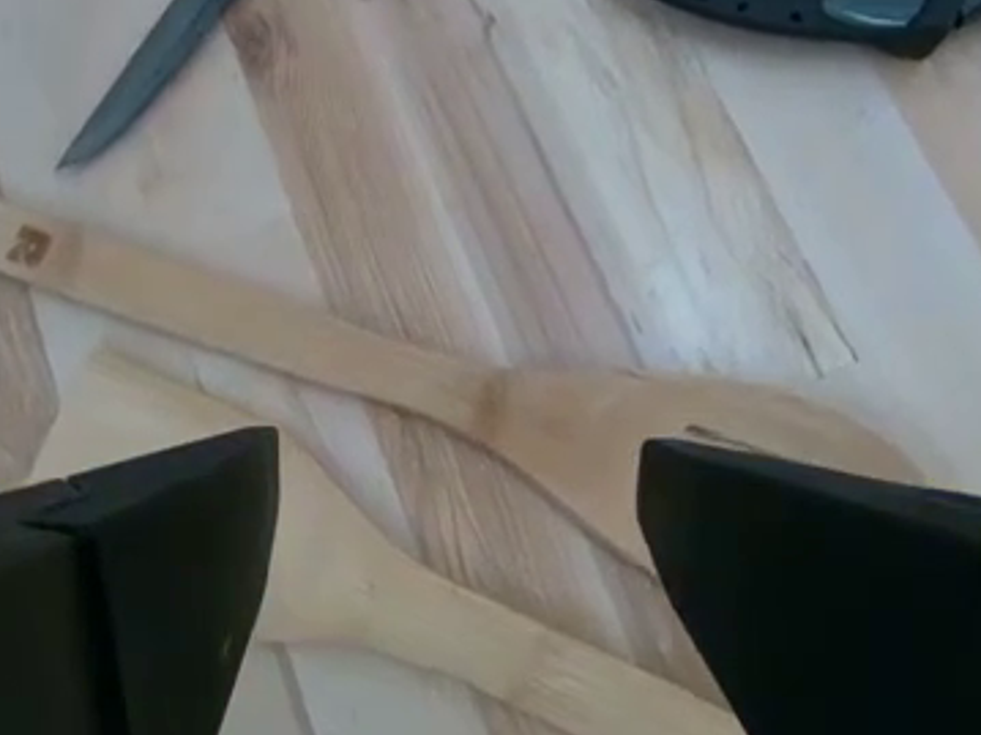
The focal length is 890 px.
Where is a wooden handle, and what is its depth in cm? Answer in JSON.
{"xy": [34, 247], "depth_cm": 28.3}
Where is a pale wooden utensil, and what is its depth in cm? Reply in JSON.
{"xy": [353, 597], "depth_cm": 24.6}
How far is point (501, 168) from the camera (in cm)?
27.2
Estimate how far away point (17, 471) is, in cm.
27.1
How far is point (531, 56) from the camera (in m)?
0.279
